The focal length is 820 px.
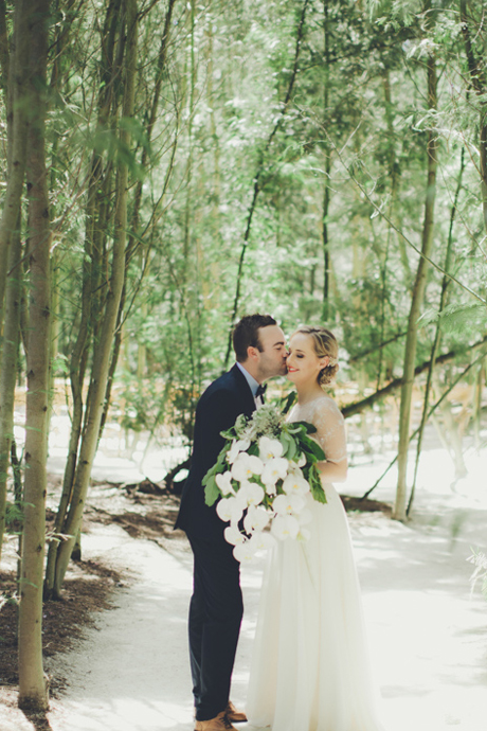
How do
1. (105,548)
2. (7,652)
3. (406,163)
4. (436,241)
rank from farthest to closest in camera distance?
(436,241), (406,163), (105,548), (7,652)

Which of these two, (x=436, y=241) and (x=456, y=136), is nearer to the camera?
(x=456, y=136)

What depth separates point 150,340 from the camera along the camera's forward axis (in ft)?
27.1

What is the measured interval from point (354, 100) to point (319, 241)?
4.82m

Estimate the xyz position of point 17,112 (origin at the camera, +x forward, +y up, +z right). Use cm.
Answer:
(253, 77, -69)

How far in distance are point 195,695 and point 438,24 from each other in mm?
3034

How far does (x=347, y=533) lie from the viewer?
3.20m

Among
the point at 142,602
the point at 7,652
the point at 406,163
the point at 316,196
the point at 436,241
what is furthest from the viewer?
the point at 316,196

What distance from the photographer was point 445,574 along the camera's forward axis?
5.83m

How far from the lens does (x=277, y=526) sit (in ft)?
9.52

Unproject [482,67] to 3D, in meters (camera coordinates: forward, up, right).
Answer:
(3.67, 1.35, 1.08)

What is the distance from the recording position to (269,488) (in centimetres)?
286

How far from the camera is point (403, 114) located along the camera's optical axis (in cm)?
593

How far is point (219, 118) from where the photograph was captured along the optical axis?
30.7 feet

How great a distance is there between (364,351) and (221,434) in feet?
18.9

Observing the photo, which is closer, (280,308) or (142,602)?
(142,602)

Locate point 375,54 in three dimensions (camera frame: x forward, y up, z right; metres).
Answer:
(7.47, 2.85, 1.21)

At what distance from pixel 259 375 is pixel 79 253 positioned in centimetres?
161

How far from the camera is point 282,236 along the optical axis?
9.57 metres

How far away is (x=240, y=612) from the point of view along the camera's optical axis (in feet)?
10.2

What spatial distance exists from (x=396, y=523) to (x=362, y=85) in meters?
3.97

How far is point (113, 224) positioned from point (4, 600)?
94.5 inches

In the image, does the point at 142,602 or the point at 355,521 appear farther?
the point at 355,521
